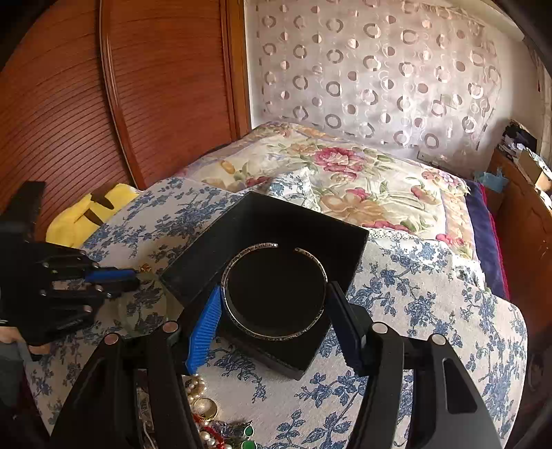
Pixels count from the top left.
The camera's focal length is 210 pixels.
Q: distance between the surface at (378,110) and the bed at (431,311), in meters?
1.887 m

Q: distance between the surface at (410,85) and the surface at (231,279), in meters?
1.978 m

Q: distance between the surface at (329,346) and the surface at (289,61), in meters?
2.168 m

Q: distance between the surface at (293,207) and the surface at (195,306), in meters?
0.132 m

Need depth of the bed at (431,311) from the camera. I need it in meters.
0.164 m

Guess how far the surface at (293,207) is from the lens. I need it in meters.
0.196 m

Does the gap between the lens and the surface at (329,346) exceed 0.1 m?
yes

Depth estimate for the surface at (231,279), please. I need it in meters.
0.115 m

